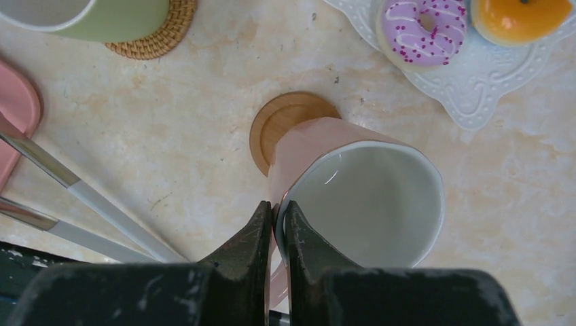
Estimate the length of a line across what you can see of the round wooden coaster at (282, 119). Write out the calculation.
Actual size ≈ 8.2 cm
Edge pixels: (250, 151), (321, 97)
Size in the image = √((321 − 250)² + (151 − 97)²) = 89 px
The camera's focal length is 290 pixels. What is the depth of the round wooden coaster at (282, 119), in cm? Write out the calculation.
Depth = focal length × actual size ÷ size in the image = 290 × 8.2 ÷ 89 = 26.7 cm
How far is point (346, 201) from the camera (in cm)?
19.7
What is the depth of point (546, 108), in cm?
26.5
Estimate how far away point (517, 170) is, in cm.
28.1
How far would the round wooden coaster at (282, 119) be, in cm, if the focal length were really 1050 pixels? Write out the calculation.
Depth = focal length × actual size ÷ size in the image = 1050 × 8.2 ÷ 89 = 96.7 cm
